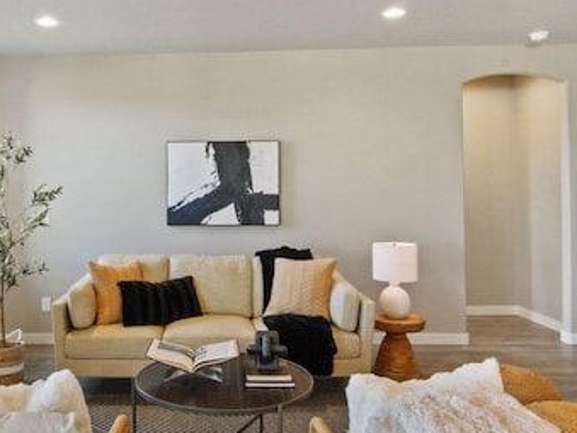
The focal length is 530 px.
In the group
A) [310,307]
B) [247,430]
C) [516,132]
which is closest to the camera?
[247,430]

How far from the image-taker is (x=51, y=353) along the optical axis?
431 centimetres

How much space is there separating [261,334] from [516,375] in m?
1.32

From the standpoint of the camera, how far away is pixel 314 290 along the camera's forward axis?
3.97 meters

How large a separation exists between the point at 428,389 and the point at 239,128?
3.30 meters

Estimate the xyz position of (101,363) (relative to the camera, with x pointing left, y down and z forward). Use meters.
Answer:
(1.25, 0.98, 3.45)

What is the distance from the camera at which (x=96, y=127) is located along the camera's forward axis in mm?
4551

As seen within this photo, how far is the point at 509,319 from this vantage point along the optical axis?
6225mm

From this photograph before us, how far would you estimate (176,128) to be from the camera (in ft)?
15.3

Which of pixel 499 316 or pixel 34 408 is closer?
pixel 34 408

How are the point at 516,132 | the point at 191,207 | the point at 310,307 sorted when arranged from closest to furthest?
the point at 310,307
the point at 191,207
the point at 516,132

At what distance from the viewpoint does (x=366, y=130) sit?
4900 mm

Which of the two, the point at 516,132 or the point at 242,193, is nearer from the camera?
the point at 242,193

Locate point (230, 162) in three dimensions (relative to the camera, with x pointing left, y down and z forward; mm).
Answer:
(529, -480, 4700)

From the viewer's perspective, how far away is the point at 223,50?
4589mm

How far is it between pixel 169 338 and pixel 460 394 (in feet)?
7.11

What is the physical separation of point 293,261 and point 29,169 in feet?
8.18

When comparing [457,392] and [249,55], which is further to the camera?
[249,55]

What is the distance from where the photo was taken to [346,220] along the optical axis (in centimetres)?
491

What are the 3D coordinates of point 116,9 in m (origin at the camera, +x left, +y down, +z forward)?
(1.15, -1.40, 3.36)

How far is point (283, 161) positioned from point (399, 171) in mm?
1015

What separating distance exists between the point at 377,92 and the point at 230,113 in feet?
4.28

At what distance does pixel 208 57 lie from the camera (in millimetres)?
4661
